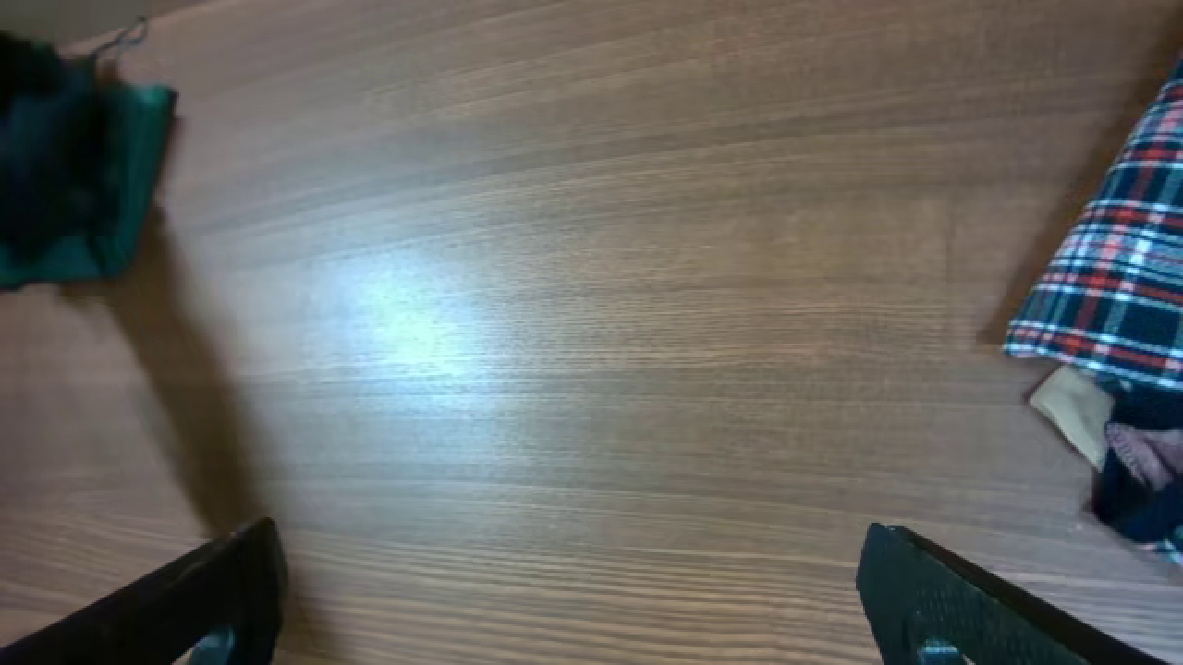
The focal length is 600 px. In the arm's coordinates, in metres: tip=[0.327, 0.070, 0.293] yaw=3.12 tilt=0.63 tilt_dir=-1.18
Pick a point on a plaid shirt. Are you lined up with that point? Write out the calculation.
Plaid shirt: at (1119, 261)
Where the gripper would land if lowered vertically: (721, 452)
Error right in the image ≈ 0.206 m
Error up in the image ≈ 0.103 m
Image right, in the arm's axes = (cos(yaw), sin(yaw)) = (cos(3.12), sin(3.12)) = (-1.000, 0.022)
Image up, in the arm's axes = (-sin(yaw), cos(yaw)) = (-0.022, -1.000)
Move = error right × image right + error up × image up = 0.206 × (-1.000, 0.022) + 0.103 × (-0.022, -1.000) = (-0.208, -0.098) m
Goal = tip + move = (0.327, 0.070) + (-0.208, -0.098) = (0.119, -0.028) m
Distance to move = √((-0.208)² + (-0.098)²) = 0.230 m
Lined up (within 0.02 m)? 0.230 ≥ 0.02, so no
